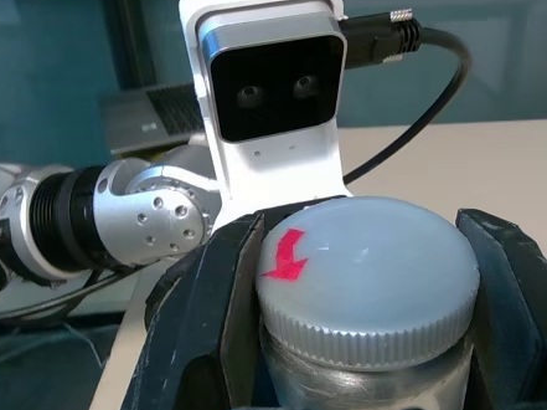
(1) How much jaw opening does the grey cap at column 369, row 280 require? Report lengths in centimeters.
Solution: 4.8
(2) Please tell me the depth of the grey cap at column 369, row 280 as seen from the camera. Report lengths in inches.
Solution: 4.1
